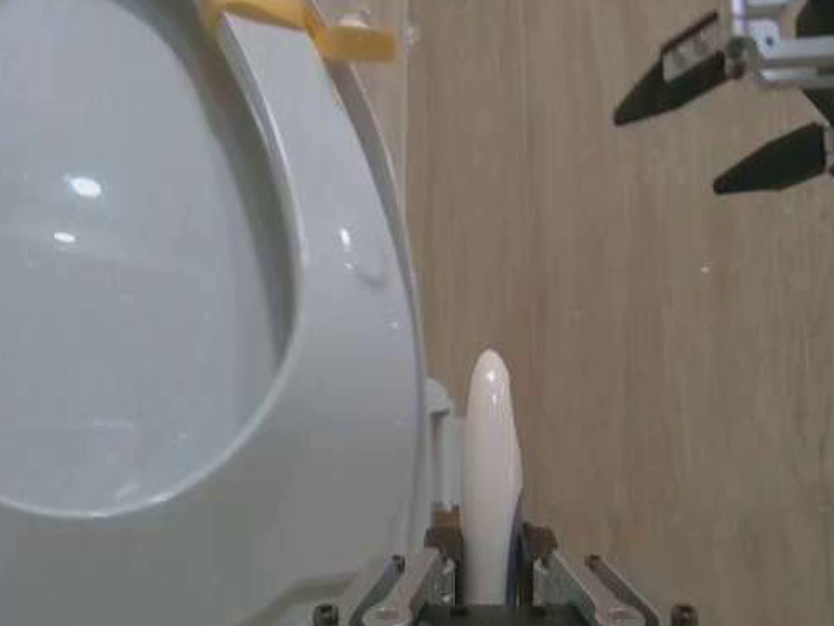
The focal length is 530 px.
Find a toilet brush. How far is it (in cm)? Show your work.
Location: (491, 468)
Endpoints: (463, 477), (522, 478)
Apparent span = √((522 − 463)² + (478 − 477)²) = 59 px
Physical span ≈ 2.0 cm
Depth = focal length × physical span ÷ apparent span = 530 × 2.0 ÷ 59 = 18.0 cm
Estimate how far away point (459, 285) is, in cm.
78.9
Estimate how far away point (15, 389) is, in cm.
25.9
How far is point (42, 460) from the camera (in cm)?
25.7
